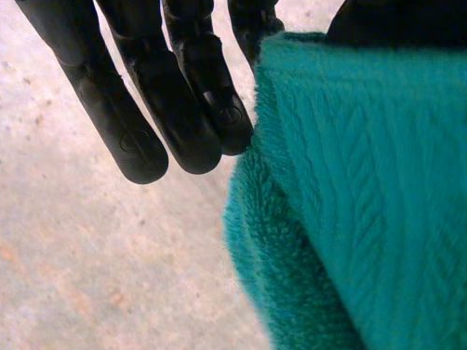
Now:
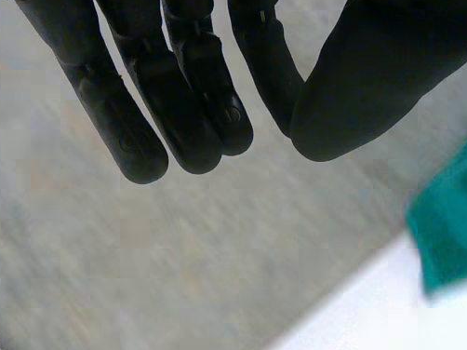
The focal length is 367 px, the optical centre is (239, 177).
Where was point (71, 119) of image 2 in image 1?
[72, 297]
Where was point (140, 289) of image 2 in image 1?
out of view
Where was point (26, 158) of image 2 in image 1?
[32, 334]
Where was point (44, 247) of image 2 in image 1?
out of view
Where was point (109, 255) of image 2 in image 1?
out of view
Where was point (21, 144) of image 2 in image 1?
[28, 322]
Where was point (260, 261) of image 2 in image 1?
out of view
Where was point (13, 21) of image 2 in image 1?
[27, 217]
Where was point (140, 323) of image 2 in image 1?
out of view
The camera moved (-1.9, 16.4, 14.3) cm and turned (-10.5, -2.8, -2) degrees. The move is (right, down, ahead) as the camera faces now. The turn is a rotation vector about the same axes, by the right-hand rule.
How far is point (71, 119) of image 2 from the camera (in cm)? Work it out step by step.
Match in image 1: (72, 297)
Lens distortion: small
With the camera's turn undone = (72, 297) rotated by (10.5, 2.8, 2) degrees = (97, 219)
Shift in y = 219 - 119 = 100 px
Pixels from centre = 219 - 177 = 42 px
Depth = (focal length × move down - pixels from centre × move ahead) / shift = (367 × 16.4 - 42 × 14.3) / 100 = (6018.8 - 600.6) / 100 = 5418.2 / 100 = 54.2 cm
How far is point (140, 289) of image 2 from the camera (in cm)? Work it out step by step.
Match in image 1: out of view, so can't triangulate
Depth ≈ 53.5 cm
